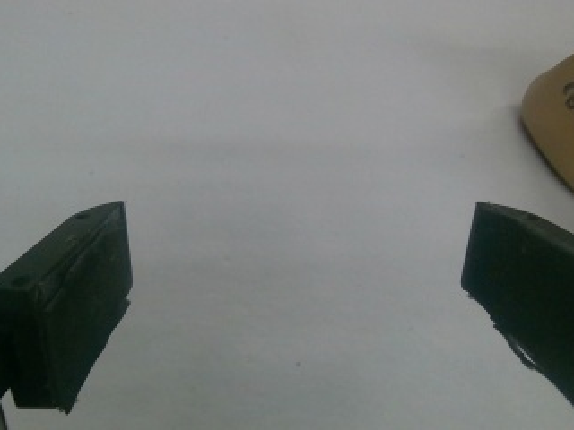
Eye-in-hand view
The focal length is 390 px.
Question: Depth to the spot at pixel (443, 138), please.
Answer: ~8.3 inches

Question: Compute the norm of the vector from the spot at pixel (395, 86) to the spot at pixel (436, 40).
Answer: ~2.5 inches

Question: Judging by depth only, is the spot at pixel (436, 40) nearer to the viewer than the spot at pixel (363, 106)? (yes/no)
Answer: No

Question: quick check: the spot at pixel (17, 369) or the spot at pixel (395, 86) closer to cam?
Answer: The spot at pixel (17, 369)

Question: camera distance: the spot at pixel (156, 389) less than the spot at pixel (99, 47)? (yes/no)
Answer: Yes

